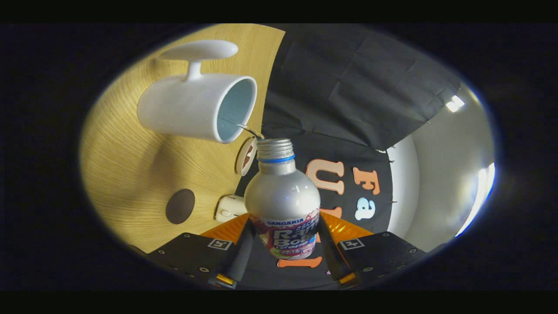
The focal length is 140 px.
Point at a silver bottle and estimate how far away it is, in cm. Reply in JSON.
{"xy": [281, 194], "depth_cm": 9.5}
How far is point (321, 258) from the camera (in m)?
0.675
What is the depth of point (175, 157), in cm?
16.6
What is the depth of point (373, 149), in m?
1.070
